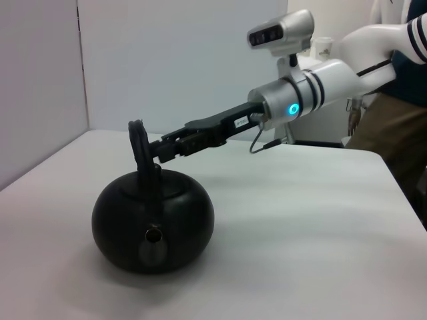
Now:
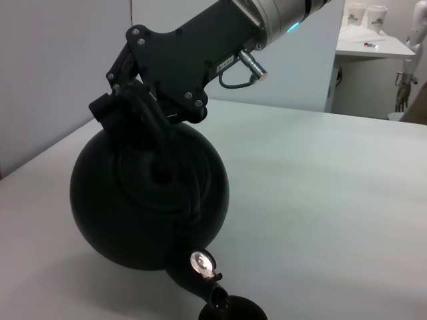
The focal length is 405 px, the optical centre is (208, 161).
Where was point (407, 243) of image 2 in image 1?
[349, 268]
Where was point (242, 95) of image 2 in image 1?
hidden
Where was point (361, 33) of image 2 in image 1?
[311, 64]
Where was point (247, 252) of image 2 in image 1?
[197, 288]
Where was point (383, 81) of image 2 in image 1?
[335, 107]
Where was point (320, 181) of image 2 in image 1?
[269, 211]
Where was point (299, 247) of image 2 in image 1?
[247, 279]
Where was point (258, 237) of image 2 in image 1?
[208, 272]
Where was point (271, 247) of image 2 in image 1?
[220, 281]
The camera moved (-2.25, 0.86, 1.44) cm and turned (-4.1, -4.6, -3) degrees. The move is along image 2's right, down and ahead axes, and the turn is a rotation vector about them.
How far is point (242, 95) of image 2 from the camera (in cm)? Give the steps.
Same point in image 1: hidden, so can't triangulate
Depth by eye ≈ 81.2 cm
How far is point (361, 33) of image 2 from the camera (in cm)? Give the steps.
Same point in image 1: (311, 64)
Lens distortion: small
Without the rotation = (311, 64) rotated by (4.1, 4.6, 3) degrees = (355, 37)
Shift in x = 355 − 361 = -6 px, too small to triangulate
Depth by eye ≈ 189.8 cm
